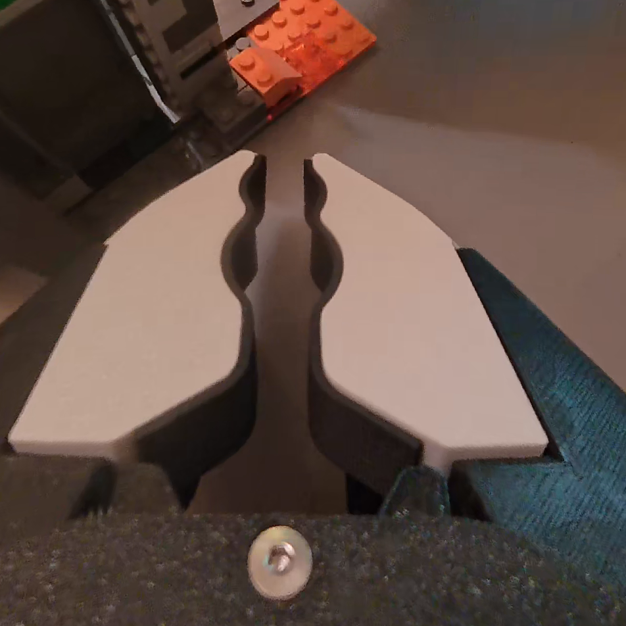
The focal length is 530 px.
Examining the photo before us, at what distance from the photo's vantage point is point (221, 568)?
0.055 metres

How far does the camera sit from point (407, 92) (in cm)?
16.6

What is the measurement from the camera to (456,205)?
0.531 ft

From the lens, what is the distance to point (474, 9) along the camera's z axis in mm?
170

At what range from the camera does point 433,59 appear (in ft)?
0.551

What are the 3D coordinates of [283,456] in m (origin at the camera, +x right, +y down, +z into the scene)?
(-0.008, 0.035, 0.153)

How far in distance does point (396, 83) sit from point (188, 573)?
0.513 feet

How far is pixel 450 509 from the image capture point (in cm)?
6.9

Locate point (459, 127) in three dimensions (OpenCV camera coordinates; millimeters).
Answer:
(48, -62, 165)

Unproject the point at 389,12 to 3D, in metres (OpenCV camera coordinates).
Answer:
(0.028, -0.107, 0.170)

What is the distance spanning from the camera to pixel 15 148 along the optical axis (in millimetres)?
115

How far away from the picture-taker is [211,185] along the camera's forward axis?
10.7cm

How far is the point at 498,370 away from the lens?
78 mm
